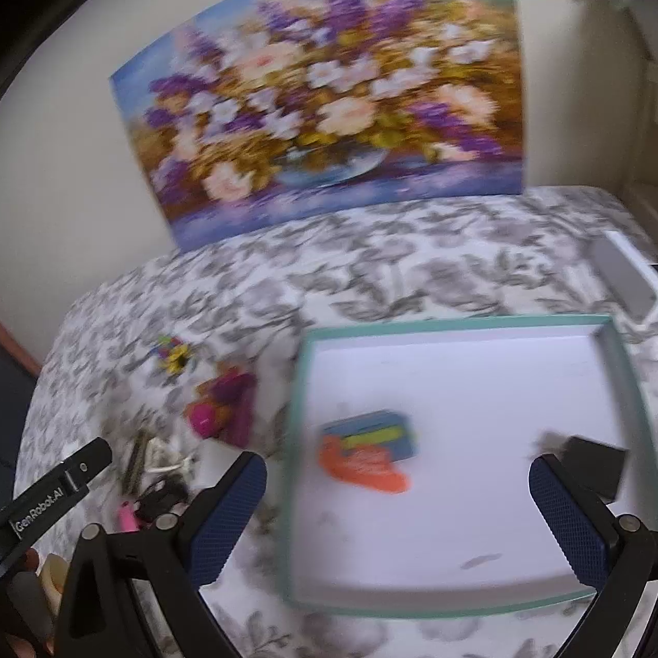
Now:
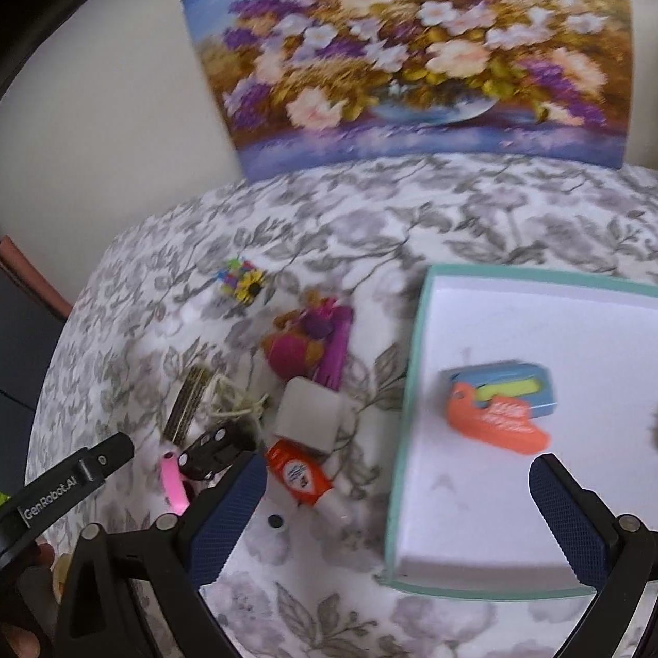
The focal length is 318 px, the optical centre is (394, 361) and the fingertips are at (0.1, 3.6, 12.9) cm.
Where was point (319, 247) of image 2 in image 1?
[231, 319]
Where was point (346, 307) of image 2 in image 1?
[249, 374]
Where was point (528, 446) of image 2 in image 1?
[390, 486]
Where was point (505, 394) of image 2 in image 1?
[367, 443]
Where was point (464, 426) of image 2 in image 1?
[333, 472]
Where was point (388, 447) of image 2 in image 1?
[283, 491]
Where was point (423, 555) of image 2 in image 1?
[319, 579]
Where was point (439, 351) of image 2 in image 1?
[319, 408]
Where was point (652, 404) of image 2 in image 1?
[534, 433]
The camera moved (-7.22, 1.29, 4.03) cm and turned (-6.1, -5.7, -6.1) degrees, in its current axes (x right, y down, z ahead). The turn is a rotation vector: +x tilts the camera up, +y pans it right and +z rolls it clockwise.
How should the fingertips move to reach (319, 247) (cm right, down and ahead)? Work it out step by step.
Same point in image 1: (231, 319)
Lens distortion: too large to triangulate
Depth ~ 30.1 cm
Right of the camera ~ -7.6 cm
Down from the camera ~ -11.5 cm
Offset = (right, down, depth) - fingertips = (-7.6, -11.5, 30.1) - (0.1, 3.6, 12.9) = (-7.7, -15.1, 17.2) cm
If I closed now, would that point be between the fingertips? no
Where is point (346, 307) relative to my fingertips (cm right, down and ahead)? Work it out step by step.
Same point in image 1: (249, 374)
Lens distortion: too large to triangulate
Depth ~ 26.0 cm
Right of the camera = (x - centre x) * depth / focal length = (346 - 394) * 26.0 / 318 = -3.9 cm
Down from the camera = (y - centre y) * depth / focal length = (307 - 361) * 26.0 / 318 = -4.4 cm
Offset = (right, down, depth) - fingertips = (-3.9, -4.4, 26.0) - (0.1, 3.6, 12.9) = (-4.0, -8.0, 13.1) cm
If I closed now, would that point be between the fingertips? no
